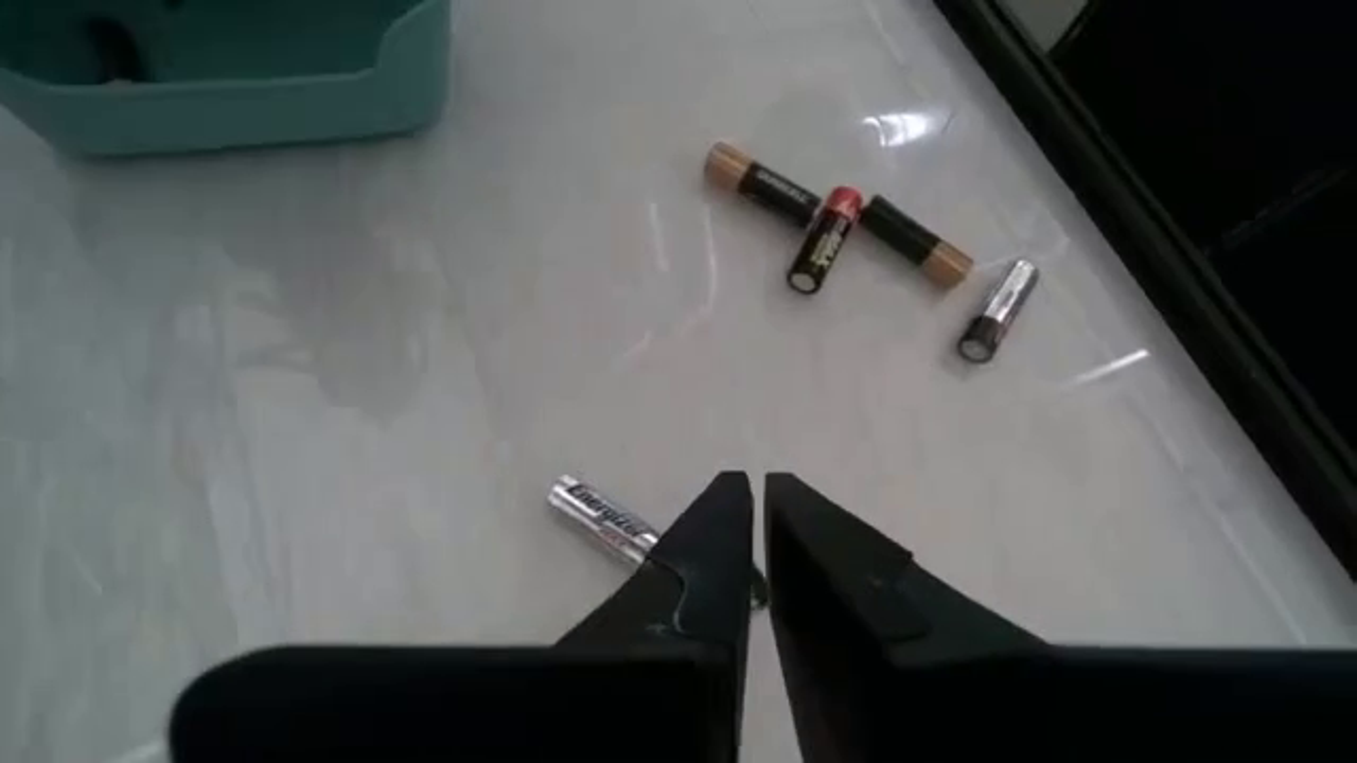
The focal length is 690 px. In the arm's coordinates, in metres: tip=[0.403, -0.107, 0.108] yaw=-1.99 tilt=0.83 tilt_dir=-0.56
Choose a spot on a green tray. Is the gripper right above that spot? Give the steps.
Green tray: at (115, 107)
Where the gripper would land: (660, 609)
Error right in the picture ≈ -0.177 m
Error up in the picture ≈ 0.138 m
Picture right, in the arm's axes = (cos(yaw), sin(yaw)) = (cos(-1.99), sin(-1.99)) = (-0.407, -0.913)
Picture up, in the arm's axes = (-sin(yaw), cos(yaw)) = (0.913, -0.407)
Move = error right * picture right + error up * picture up = -0.177 * (-0.407, -0.913) + 0.138 * (0.913, -0.407) = (0.198, 0.105) m
Target = tip + move = (0.403, -0.107) + (0.198, 0.105) = (0.601, -0.002) m
Distance to move = sqrt(0.198^2 + 0.105^2) = 0.224 m
Lined up (within 0.02 m)? 0.224 >= 0.02, so no
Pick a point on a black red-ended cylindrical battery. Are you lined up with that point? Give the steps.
Black red-ended cylindrical battery: at (840, 210)
Where the gripper would land: (660, 609)
Error right in the picture ≈ 0.066 m
Error up in the picture ≈ 0.151 m
Picture right, in the arm's axes = (cos(yaw), sin(yaw)) = (cos(-1.99), sin(-1.99)) = (-0.407, -0.913)
Picture up, in the arm's axes = (-sin(yaw), cos(yaw)) = (0.913, -0.407)
Move = error right * picture right + error up * picture up = 0.066 * (-0.407, -0.913) + 0.151 * (0.913, -0.407) = (0.111, -0.122) m
Target = tip + move = (0.403, -0.107) + (0.111, -0.122) = (0.514, -0.229) m
Distance to move = sqrt(0.111^2 + (-0.122)^2) = 0.165 m
Lined up (within 0.02 m)? 0.165 >= 0.02, so no
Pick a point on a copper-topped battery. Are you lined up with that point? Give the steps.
Copper-topped battery: at (736, 172)
Where the gripper would land: (660, 609)
Error right in the picture ≈ 0.024 m
Error up in the picture ≈ 0.166 m
Picture right, in the arm's axes = (cos(yaw), sin(yaw)) = (cos(-1.99), sin(-1.99)) = (-0.407, -0.913)
Picture up, in the arm's axes = (-sin(yaw), cos(yaw)) = (0.913, -0.407)
Move = error right * picture right + error up * picture up = 0.024 * (-0.407, -0.913) + 0.166 * (0.913, -0.407) = (0.142, -0.089) m
Target = tip + move = (0.403, -0.107) + (0.142, -0.089) = (0.545, -0.196) m
Distance to move = sqrt(0.142^2 + (-0.089)^2) = 0.168 m
Lined up (within 0.02 m)? 0.168 >= 0.02, so no
